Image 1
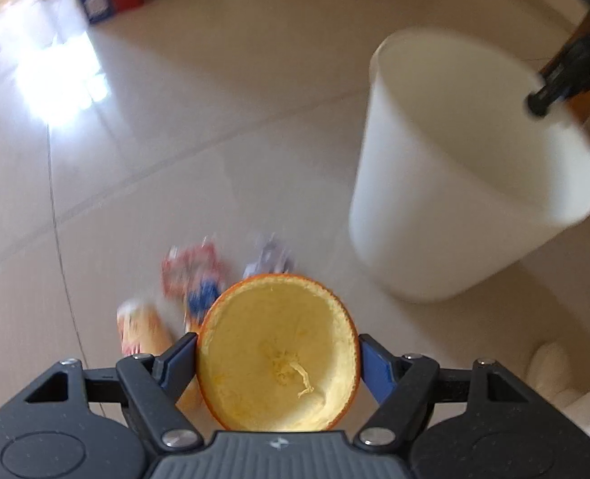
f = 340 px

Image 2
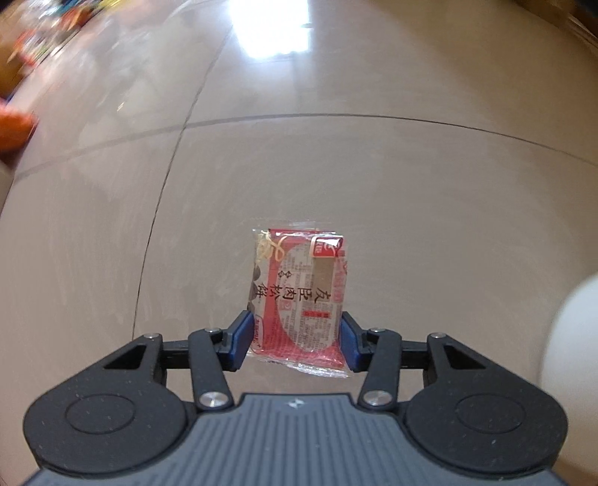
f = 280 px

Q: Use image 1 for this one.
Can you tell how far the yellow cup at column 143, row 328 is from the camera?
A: 35.6 centimetres.
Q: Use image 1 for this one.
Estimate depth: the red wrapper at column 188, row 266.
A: 44.4 centimetres.
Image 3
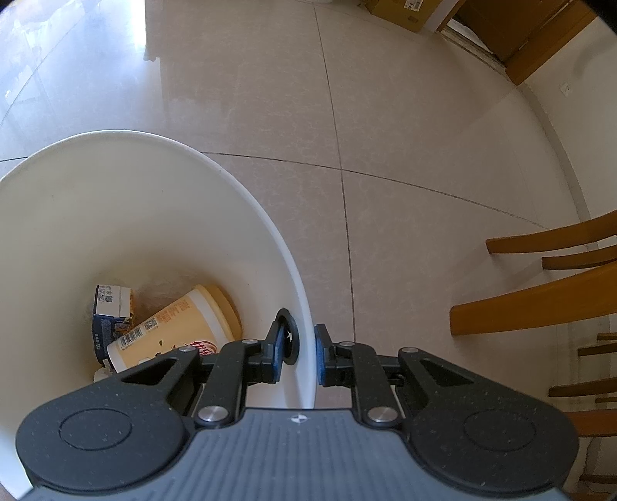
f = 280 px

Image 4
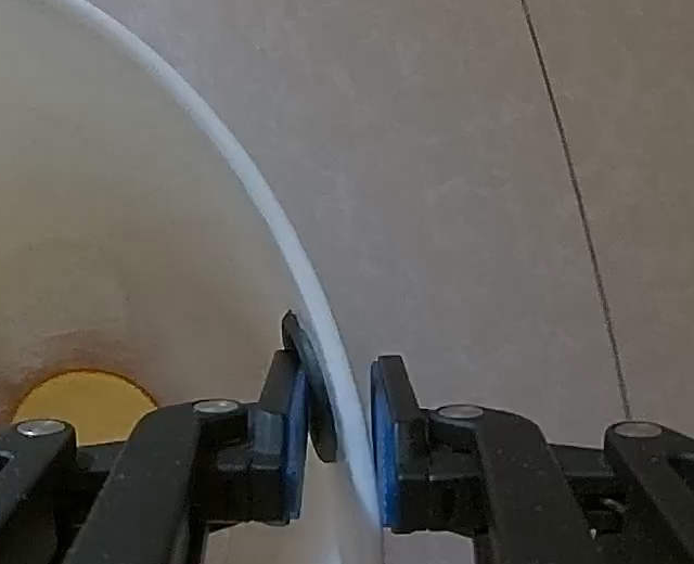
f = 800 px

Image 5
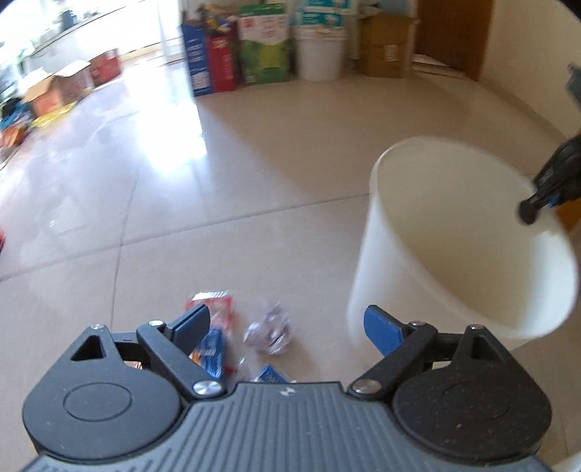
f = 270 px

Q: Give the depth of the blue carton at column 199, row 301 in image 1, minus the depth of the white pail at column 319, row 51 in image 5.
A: -58.8 centimetres.
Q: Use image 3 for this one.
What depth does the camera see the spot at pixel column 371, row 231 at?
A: 49.6 centimetres.
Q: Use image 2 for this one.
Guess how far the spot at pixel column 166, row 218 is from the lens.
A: 28.7 centimetres.
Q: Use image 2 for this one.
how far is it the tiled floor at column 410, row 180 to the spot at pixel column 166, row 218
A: 26.7 centimetres.
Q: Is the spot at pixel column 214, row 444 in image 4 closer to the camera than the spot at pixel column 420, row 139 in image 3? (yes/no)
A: Yes.
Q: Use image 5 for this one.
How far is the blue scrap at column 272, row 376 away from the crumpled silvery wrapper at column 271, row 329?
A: 7.5 centimetres.
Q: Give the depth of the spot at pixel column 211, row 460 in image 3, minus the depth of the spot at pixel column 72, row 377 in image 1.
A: -2.9 centimetres.
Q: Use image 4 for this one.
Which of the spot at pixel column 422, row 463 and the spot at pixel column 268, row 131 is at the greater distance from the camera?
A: The spot at pixel column 268, row 131.
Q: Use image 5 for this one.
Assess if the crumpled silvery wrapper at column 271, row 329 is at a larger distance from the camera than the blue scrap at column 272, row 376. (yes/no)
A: Yes.
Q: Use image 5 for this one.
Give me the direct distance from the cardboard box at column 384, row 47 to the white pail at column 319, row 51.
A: 36.5 centimetres.
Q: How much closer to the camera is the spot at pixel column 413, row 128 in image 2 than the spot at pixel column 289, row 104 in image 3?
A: 21.0 centimetres.
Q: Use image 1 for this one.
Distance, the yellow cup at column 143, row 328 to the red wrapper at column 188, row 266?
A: 11.4 centimetres.
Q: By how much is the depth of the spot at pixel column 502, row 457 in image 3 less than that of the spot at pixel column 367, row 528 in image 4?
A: 6.7 centimetres.
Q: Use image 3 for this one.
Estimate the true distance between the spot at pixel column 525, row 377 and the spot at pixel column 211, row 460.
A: 89.0 centimetres.
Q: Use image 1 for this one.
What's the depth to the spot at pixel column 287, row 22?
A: 76.4 centimetres.
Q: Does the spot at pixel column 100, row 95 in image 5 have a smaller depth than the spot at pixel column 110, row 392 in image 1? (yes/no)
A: No.
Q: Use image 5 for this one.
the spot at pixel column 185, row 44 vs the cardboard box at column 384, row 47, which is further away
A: The cardboard box at column 384, row 47.
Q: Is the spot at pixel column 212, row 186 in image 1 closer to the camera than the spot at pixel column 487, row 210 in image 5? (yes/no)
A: No.
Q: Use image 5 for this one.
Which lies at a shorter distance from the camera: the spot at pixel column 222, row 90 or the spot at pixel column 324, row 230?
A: The spot at pixel column 324, row 230.
